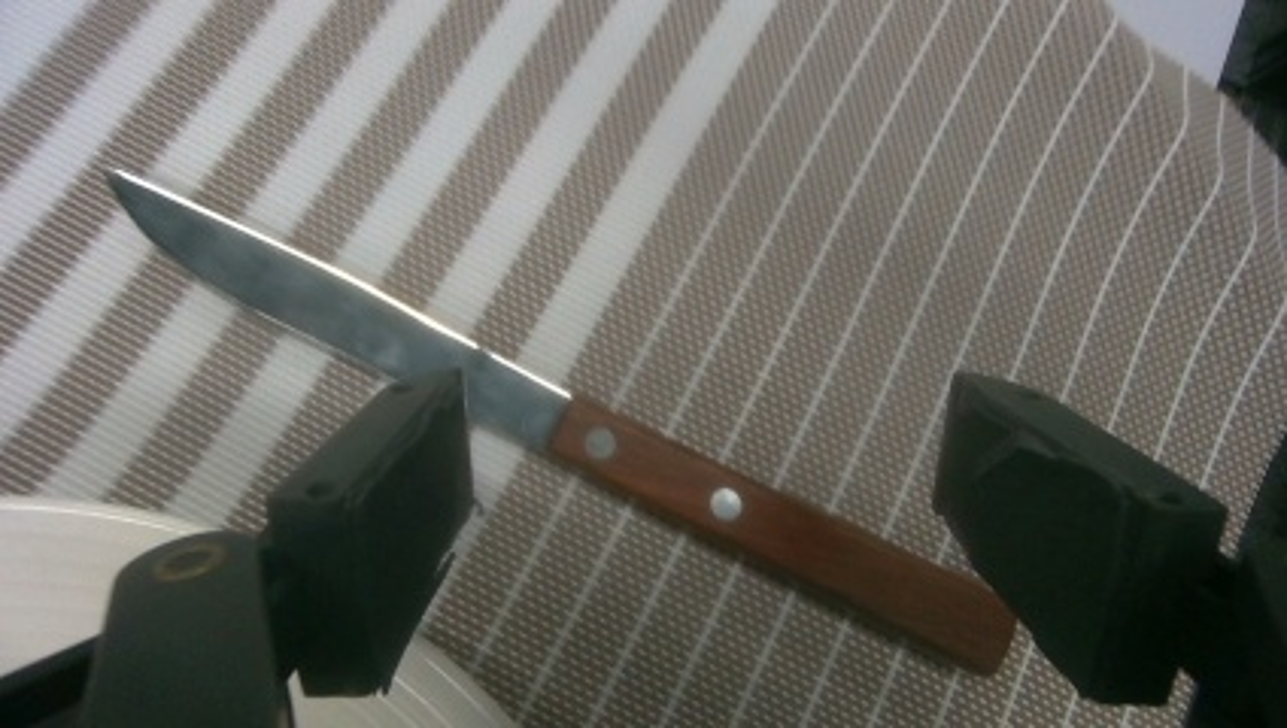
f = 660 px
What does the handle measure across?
I'd estimate 1.6 cm.
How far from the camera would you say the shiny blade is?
About 14.4 cm.
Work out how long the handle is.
Roughly 10.5 cm.
